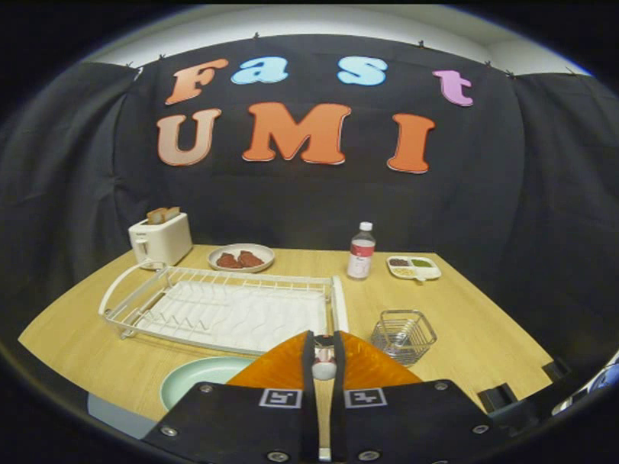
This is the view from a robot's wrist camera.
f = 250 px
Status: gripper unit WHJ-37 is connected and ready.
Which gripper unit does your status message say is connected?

The connected gripper unit is WHJ-37.

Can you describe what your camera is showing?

A gripper with orange fingers is over a wooden table holding a toaster with bread, a white dish rack, plates, a bottle, a small divided tray and a wire basket, with colourful letters on a black curtain behind.

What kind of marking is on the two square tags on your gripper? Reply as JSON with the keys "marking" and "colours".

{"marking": "blocky square marker pattern", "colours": ["black", "white"]}

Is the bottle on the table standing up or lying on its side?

The bottle is standing upright.

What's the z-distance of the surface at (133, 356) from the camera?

The camera is 30.3 cm from the surface at (133, 356).

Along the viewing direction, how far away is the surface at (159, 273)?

Its depth is about 50.2 cm.

